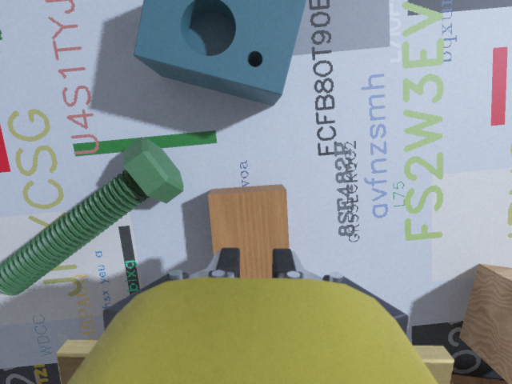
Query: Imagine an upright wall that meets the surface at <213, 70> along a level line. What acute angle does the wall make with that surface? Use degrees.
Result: 89
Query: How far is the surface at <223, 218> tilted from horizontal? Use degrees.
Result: 0
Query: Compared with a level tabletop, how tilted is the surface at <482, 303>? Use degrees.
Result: 90
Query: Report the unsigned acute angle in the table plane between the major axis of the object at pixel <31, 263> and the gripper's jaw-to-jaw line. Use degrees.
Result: 37
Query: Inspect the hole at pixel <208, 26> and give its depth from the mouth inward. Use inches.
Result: 0.6
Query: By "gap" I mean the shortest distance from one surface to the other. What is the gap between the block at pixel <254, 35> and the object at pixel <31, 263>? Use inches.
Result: 1.3
